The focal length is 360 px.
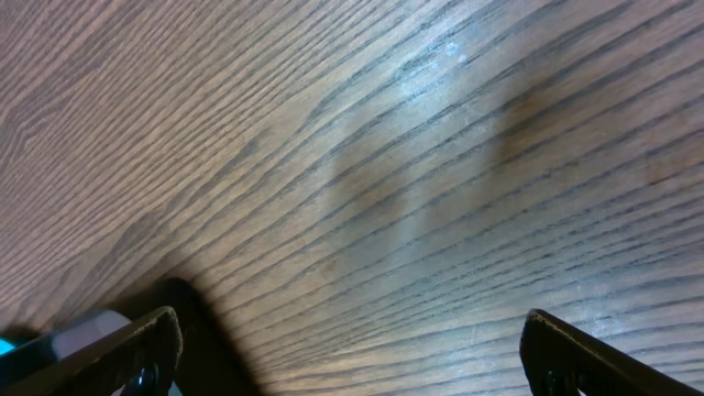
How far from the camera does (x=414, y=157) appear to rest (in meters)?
0.15

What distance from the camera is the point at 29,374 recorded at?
0.27m

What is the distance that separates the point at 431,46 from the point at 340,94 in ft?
0.14

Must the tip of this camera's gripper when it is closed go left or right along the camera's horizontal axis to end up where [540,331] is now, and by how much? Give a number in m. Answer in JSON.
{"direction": "right", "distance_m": 0.047}

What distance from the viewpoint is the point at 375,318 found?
18.0 centimetres

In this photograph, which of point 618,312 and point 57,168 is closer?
point 618,312

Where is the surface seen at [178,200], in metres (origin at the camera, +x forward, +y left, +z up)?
(0.200, 0.095, -0.002)

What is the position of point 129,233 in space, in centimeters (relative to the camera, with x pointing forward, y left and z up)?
(22.1, 13.7, -2.3)

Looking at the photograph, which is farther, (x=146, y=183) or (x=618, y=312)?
(x=146, y=183)

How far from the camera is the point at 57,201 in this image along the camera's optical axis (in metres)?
0.23

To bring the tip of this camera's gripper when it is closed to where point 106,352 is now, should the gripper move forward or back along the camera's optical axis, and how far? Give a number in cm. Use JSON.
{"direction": "back", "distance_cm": 2.7}

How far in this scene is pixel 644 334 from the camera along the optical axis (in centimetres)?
14.1

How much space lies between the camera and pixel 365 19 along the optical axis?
0.14 metres

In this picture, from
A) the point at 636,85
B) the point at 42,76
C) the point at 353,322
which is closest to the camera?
the point at 636,85

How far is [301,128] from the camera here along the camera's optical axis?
16.3 centimetres

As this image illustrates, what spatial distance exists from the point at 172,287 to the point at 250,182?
8.6cm

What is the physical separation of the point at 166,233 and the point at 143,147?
5.1 cm

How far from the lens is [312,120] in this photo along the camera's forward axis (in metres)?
0.16

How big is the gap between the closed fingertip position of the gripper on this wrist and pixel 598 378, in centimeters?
5.5

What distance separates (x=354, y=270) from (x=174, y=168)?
0.11 metres

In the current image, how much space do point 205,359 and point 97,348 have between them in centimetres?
14.9

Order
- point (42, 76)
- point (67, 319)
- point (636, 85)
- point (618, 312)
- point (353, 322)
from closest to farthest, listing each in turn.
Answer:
point (636, 85) < point (618, 312) < point (353, 322) < point (42, 76) < point (67, 319)

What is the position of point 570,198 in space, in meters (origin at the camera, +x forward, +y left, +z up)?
(0.135, -0.084, -0.001)

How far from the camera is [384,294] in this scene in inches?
6.84

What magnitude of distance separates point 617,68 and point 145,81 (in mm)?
207

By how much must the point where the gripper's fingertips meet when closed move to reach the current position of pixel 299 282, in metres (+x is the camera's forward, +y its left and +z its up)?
(0.094, 0.026, -0.010)

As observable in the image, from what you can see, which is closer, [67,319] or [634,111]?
[634,111]
